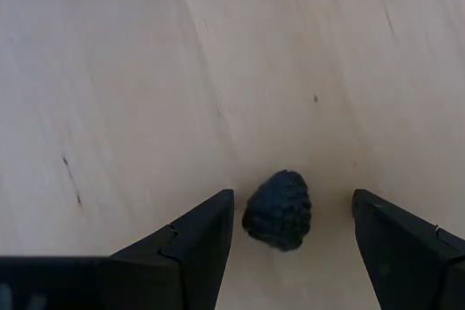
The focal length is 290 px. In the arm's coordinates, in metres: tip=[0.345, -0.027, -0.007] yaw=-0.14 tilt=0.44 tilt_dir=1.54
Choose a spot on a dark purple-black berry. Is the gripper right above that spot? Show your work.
Dark purple-black berry: pixel (278, 213)
Where the gripper would land: (295, 202)
Error right in the picture ≈ -0.007 m
Error up in the picture ≈ -0.003 m
Picture right, in the arm's axes = (cos(yaw), sin(yaw)) = (cos(-0.14), sin(-0.14)) = (0.990, -0.140)
Picture up, in the arm's axes = (-sin(yaw), cos(yaw)) = (0.140, 0.990)
Move = error right × picture right + error up × picture up = -0.007 × (0.990, -0.140) + (-0.003) × (0.140, 0.990) = (-0.007, -0.002) m
Target = tip + move = (0.345, -0.027) + (-0.007, -0.002) = (0.338, -0.029) m
Length of the move = √((-0.007)² + (-0.002)²) = 0.007 m
Lined up (within 0.02 m)? 0.007 < 0.02, so yes
